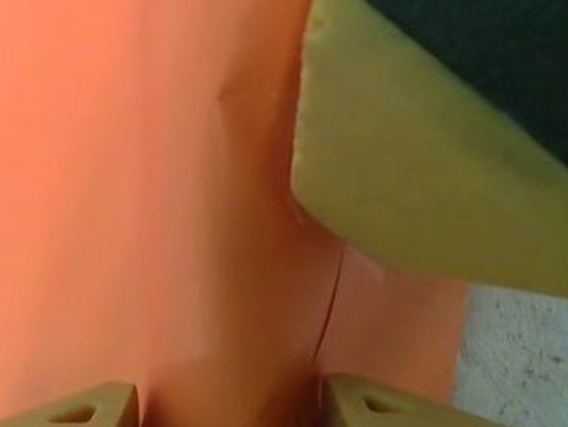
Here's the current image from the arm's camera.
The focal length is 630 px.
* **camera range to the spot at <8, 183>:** 4.7 inches.
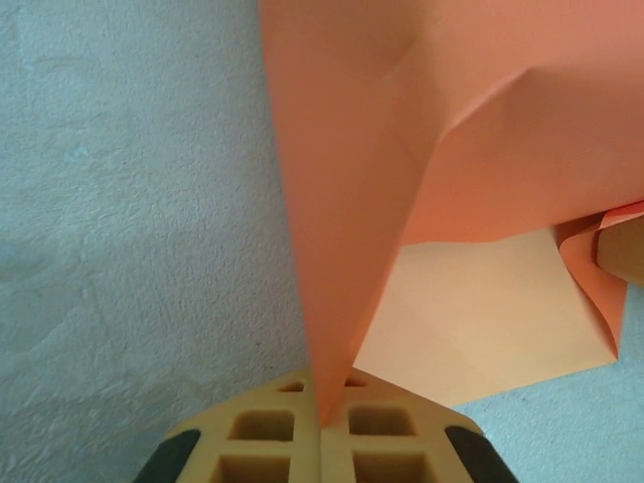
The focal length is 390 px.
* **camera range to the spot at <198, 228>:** 4.0 inches.
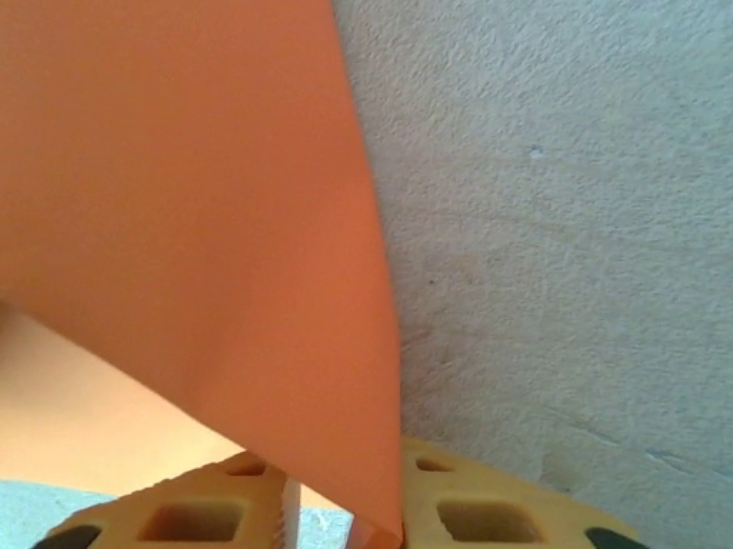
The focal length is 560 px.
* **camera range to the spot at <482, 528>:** 3.0 inches.
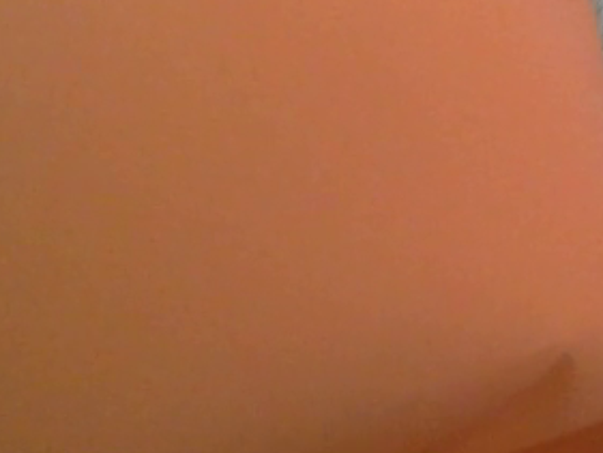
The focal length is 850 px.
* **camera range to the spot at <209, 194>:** 2.9 inches.
